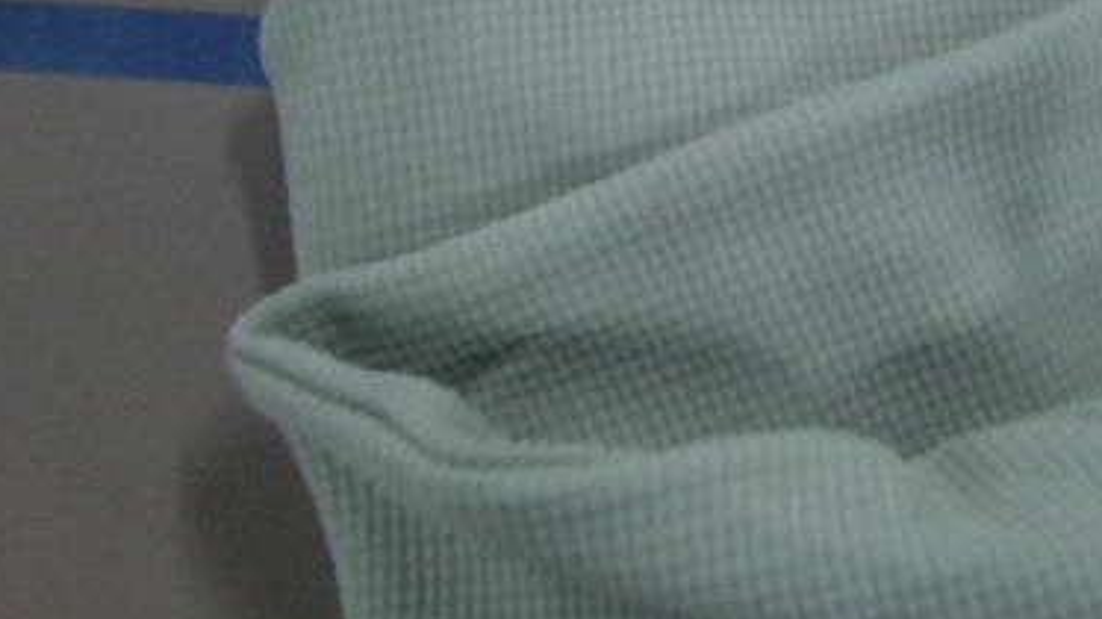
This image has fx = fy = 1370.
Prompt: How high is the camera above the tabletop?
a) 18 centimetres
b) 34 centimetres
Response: a

